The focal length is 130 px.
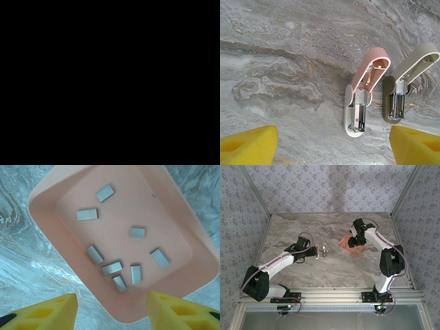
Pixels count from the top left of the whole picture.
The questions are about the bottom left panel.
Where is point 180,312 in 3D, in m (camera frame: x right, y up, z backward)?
(0.038, -0.035, -0.072)

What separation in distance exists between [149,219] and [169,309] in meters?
0.121

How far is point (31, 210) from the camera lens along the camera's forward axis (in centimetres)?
13.8

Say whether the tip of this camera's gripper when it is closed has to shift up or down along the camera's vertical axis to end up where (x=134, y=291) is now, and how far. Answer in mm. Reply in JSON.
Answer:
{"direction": "down", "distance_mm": 27}

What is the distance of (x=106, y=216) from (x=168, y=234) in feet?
0.269

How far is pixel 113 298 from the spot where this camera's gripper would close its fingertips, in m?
0.090

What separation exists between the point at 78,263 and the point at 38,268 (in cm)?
8.3

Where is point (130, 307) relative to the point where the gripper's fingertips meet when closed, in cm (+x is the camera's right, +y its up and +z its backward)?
(2.5, -4.2, -8.2)

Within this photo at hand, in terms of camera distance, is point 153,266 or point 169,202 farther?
point 153,266

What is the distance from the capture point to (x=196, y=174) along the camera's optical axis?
152 millimetres

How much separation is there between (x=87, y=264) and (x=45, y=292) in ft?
0.315

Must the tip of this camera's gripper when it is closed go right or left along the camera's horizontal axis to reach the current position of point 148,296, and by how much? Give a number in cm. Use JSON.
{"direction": "right", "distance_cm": 2.4}

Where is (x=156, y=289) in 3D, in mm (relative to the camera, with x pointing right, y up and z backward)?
(61, -55, -176)

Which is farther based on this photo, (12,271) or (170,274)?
(12,271)

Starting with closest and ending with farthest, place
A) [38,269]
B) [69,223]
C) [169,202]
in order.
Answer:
[169,202] < [69,223] < [38,269]

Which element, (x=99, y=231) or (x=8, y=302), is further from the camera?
(x=8, y=302)

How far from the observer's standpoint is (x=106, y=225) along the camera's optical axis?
17.4 cm

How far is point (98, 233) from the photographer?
178 millimetres

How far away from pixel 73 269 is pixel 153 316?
96 mm

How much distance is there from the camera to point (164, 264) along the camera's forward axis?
0.176 metres

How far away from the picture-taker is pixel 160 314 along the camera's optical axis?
69 millimetres

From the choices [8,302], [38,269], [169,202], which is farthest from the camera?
[8,302]

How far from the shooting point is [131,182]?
6.32 inches

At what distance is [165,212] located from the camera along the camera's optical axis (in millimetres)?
163

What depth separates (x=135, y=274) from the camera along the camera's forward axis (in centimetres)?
18.4

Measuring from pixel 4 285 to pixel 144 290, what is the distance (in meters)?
0.222

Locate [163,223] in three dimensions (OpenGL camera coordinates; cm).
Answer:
(6.6, 3.0, -16.6)
